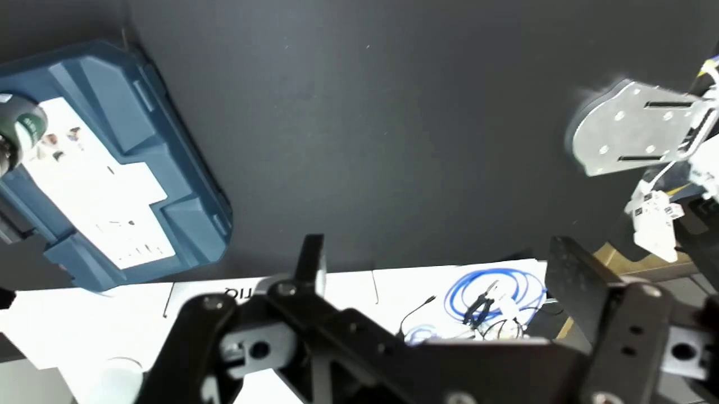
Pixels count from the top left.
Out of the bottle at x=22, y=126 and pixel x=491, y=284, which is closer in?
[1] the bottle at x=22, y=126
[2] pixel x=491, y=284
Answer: 1
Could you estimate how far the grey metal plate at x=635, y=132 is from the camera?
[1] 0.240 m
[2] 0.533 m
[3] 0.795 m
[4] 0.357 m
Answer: 3
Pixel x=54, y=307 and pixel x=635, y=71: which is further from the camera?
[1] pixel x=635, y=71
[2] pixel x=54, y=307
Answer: 2
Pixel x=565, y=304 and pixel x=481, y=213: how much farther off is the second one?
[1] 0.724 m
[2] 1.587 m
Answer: 1
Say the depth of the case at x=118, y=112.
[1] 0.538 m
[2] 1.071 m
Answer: 1
